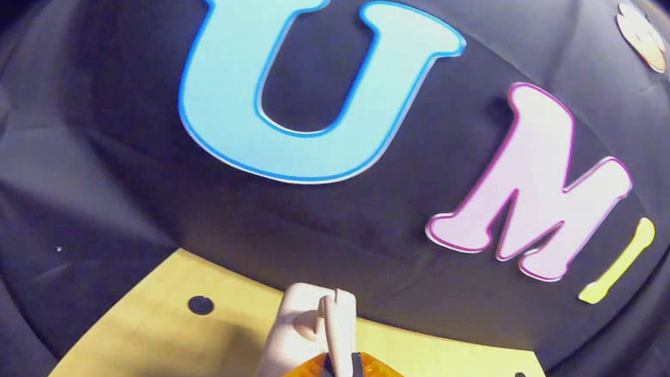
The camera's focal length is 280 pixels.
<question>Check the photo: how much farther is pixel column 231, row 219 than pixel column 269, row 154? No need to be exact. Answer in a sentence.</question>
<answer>Pixel column 231, row 219 is 9 cm farther back.</answer>
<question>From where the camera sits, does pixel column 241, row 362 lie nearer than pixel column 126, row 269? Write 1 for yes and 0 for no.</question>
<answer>1</answer>
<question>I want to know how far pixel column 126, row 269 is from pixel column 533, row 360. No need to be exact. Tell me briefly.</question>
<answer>Best guess: 122 cm.</answer>
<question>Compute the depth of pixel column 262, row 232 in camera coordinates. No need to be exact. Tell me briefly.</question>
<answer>45 cm or so.</answer>
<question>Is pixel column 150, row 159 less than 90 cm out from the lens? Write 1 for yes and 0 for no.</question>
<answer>1</answer>
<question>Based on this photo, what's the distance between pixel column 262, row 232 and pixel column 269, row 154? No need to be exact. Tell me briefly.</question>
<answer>approx 17 cm</answer>
